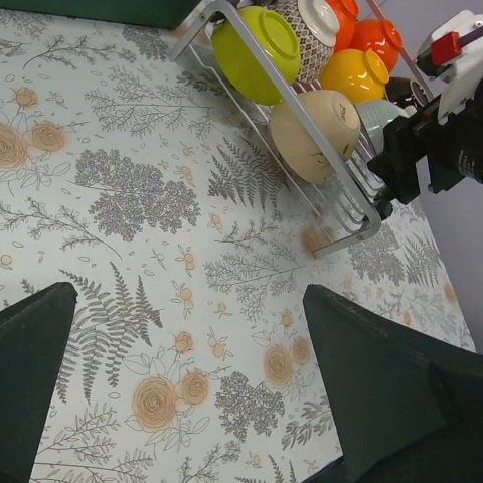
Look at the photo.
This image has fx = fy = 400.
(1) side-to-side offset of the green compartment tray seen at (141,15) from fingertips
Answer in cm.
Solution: left 5.6 centimetres
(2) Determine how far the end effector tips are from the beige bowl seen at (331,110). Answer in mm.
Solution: roughly 341 millimetres
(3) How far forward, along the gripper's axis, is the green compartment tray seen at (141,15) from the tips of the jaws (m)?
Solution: roughly 0.379 metres
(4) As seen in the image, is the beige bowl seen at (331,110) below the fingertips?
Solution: no
